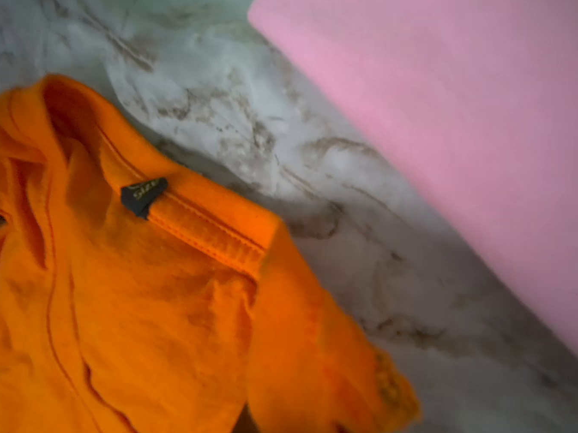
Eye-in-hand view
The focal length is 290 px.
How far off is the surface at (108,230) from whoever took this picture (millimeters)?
118 mm
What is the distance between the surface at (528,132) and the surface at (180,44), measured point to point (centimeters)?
11.9 cm
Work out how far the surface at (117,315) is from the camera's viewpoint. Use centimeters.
11.4 cm
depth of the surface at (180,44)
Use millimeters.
117 mm
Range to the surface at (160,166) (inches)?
4.5 in
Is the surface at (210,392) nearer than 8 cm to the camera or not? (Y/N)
N
